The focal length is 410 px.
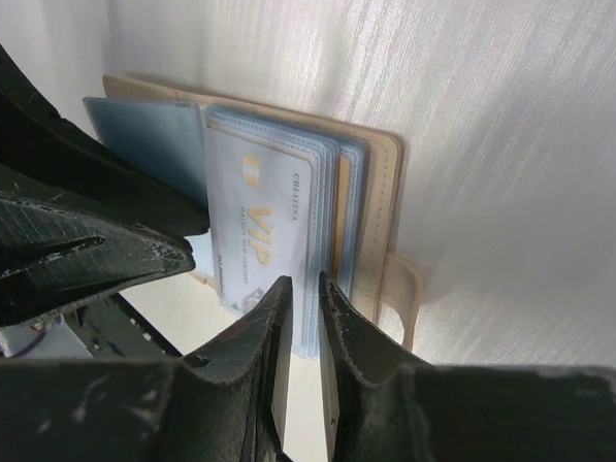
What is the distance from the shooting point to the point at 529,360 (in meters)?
0.124

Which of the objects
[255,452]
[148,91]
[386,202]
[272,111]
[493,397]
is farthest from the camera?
[148,91]

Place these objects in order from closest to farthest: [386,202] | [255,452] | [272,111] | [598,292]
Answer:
[255,452], [598,292], [386,202], [272,111]

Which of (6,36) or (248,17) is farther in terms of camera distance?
(6,36)

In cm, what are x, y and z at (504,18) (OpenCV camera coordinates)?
(4.6, -5.1, 9.4)

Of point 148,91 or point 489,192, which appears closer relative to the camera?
point 489,192

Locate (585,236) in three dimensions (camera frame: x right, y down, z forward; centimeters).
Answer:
(7.1, 0.1, 10.1)

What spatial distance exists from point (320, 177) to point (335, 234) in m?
0.021

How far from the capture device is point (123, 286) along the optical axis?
0.170 m

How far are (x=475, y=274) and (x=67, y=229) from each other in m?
0.146

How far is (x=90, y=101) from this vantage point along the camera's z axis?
180 mm

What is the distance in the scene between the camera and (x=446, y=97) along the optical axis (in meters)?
0.109

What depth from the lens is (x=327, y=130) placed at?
13.7cm

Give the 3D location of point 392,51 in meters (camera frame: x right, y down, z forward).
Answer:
(0.024, -0.051, 0.113)

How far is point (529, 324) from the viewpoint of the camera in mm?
119

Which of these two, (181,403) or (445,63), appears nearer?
(181,403)

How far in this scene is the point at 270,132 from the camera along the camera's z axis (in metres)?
0.141

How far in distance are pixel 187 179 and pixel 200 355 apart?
11.8 centimetres

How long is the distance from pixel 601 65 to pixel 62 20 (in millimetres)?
244

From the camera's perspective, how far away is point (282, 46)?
0.445 feet

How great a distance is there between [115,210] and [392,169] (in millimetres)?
108

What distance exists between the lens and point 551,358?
0.119 meters

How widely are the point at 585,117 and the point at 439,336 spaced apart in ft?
0.268
